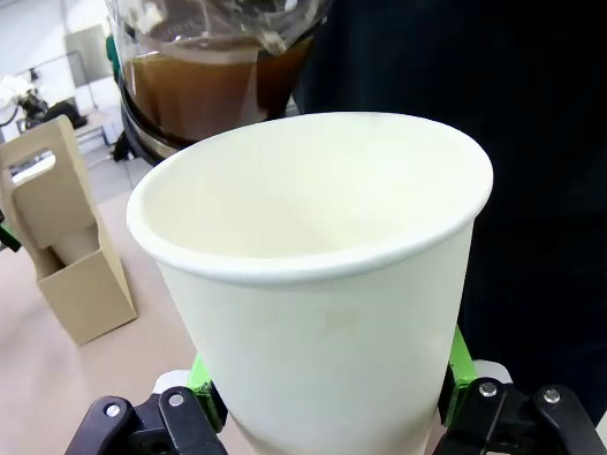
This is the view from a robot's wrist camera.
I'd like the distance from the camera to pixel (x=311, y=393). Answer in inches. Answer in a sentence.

The distance from the camera to pixel (x=311, y=393) is 3.1 inches.

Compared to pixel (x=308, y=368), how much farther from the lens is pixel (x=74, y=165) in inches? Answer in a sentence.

Subtracting the depth of pixel (x=308, y=368) from that of pixel (x=74, y=165) gives 14.3 inches.

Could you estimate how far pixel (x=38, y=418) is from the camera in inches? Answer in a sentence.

From the lens, pixel (x=38, y=418) is about 12.6 inches away.

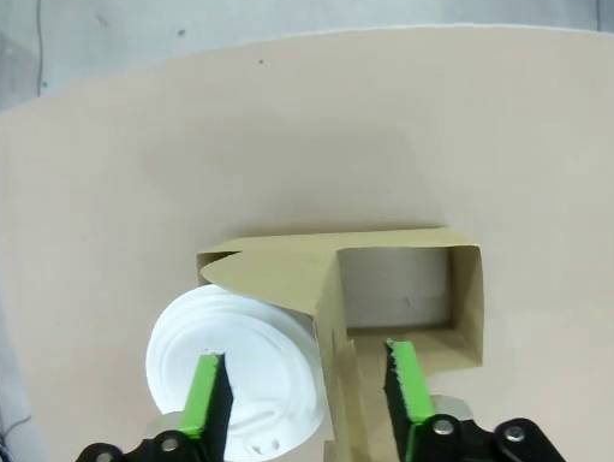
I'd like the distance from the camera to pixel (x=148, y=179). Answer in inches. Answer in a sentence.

The distance from the camera to pixel (x=148, y=179) is 14.6 inches.

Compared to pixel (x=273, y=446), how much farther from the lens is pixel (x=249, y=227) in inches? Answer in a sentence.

Subtracting the depth of pixel (x=273, y=446) from that of pixel (x=249, y=227) gives 7.5 inches.

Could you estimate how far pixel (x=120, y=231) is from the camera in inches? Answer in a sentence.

From the lens, pixel (x=120, y=231) is about 14.9 inches away.

